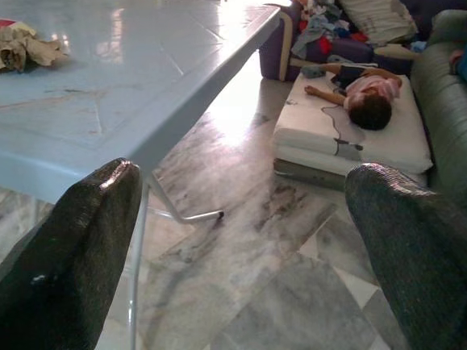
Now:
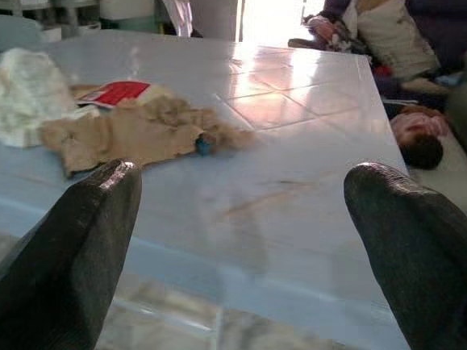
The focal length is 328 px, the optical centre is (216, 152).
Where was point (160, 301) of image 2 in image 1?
hidden
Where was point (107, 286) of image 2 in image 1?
on the gripper
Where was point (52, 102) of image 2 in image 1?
out of view
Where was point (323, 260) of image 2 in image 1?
[39, 136]
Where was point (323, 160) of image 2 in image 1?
[127, 78]
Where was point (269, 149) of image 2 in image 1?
[86, 70]
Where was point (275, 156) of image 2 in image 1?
[84, 75]
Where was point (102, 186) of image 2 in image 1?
on the gripper
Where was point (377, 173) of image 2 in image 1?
on the gripper
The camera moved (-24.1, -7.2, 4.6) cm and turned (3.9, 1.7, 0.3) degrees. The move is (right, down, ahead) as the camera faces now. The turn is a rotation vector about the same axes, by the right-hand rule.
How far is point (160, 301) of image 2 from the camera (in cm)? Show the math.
In image 1: hidden, so can't triangulate
Estimated depth ≈ 101.3 cm
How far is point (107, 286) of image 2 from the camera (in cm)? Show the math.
In image 1: it moves with the camera, so can't triangulate
Estimated depth ≈ 7.5 cm
